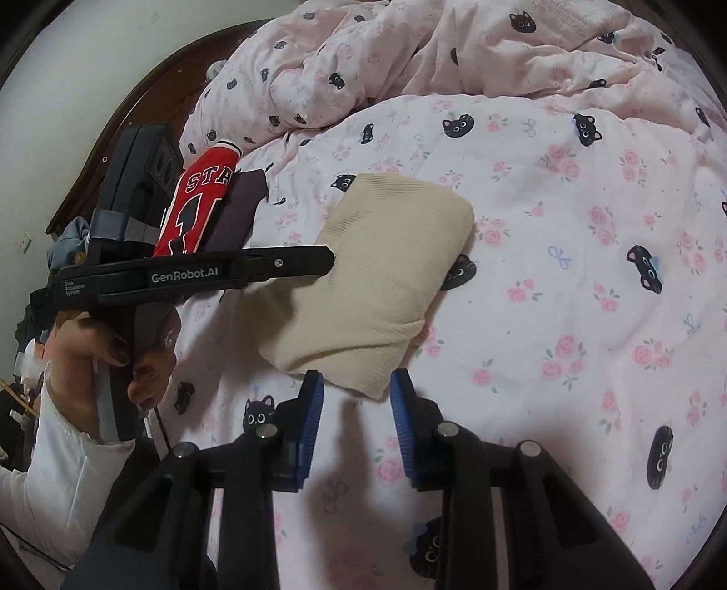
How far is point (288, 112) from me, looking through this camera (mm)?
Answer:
About 432 millimetres
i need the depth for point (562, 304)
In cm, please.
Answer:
About 12.6 centimetres
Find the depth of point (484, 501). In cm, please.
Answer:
About 4.8 centimetres
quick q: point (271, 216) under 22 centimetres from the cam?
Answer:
No
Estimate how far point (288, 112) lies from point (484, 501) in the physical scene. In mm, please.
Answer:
About 587 millimetres
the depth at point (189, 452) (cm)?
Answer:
About 6.4 centimetres
